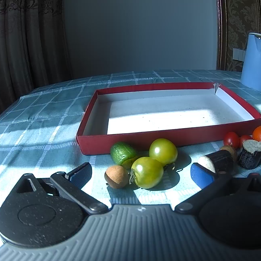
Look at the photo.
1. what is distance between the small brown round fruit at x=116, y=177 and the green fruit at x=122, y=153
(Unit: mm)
It's about 29 mm.
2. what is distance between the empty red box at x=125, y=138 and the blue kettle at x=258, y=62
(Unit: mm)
It's about 565 mm.
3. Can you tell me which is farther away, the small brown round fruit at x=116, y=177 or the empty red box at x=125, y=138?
The empty red box is the more distant one.
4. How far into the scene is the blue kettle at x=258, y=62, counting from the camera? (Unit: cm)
Roughly 40 cm.
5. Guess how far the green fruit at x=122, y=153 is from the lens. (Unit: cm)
I'd estimate 17 cm.
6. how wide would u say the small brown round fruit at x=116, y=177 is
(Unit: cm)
roughly 3 cm
